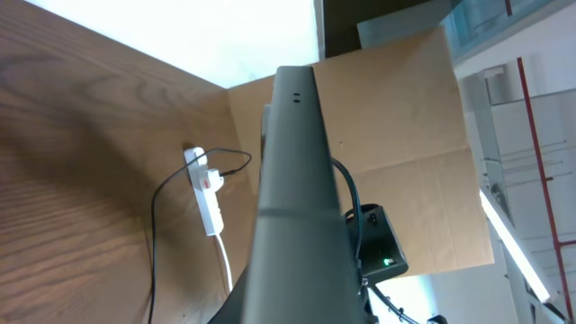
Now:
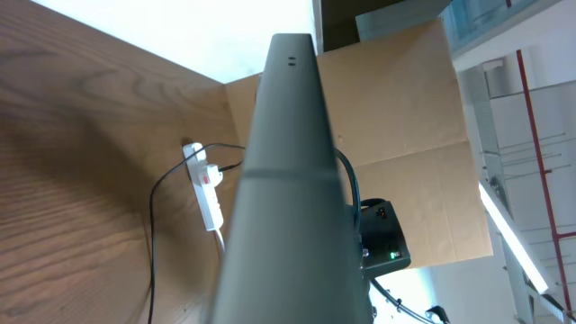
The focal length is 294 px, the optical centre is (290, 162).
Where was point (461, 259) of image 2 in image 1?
[462, 267]
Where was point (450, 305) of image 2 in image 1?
[451, 313]
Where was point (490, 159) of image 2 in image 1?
[491, 166]
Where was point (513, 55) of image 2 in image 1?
[514, 62]
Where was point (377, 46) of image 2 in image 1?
[379, 53]
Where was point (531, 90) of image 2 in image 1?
[532, 97]
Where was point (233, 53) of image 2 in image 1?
[235, 59]
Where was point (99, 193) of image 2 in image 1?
[100, 197]
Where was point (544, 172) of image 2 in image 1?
[545, 179]
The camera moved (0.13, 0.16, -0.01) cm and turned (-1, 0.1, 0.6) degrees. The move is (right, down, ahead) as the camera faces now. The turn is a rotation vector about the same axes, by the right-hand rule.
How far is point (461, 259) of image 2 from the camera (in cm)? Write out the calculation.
Match in image 1: (462, 267)
Lens distortion: small
With the camera's turn undone = (462, 267) rotated by (1, -0.1, -0.6) degrees = (461, 259)
Shift in x = 461 - 461 = 0 px, too small to triangulate
Depth by eye ≈ 100.8 cm
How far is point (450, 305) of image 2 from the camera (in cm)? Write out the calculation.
Match in image 1: (451, 313)
Lens distortion: small
With the camera's turn undone = (451, 313) rotated by (1, -0.1, -0.6) degrees = (450, 305)
Shift in x = 450 - 450 = 0 px, too small to triangulate
Depth by eye ≈ 335.6 cm
